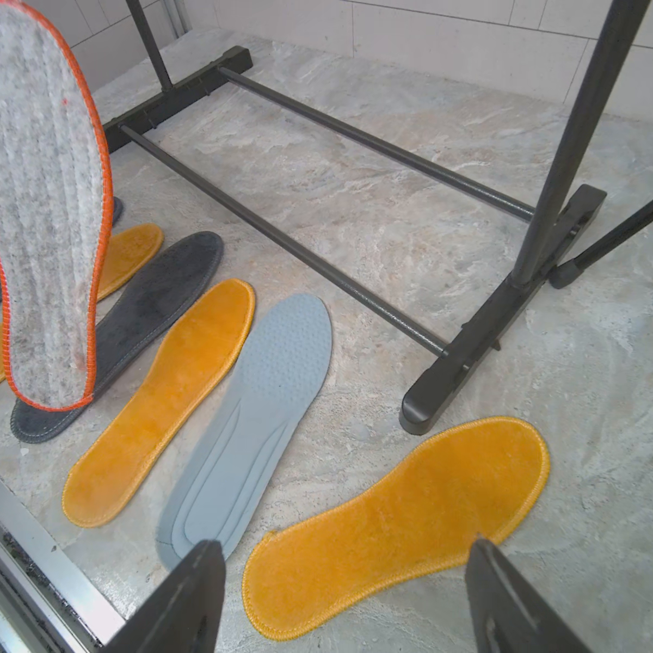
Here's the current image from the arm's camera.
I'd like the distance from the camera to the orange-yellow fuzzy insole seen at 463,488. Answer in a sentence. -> The image puts the orange-yellow fuzzy insole seen at 463,488 at a depth of 26.8 cm.
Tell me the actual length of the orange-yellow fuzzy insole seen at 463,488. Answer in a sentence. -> The true length of the orange-yellow fuzzy insole seen at 463,488, not its pixel size, is 24.1 cm.
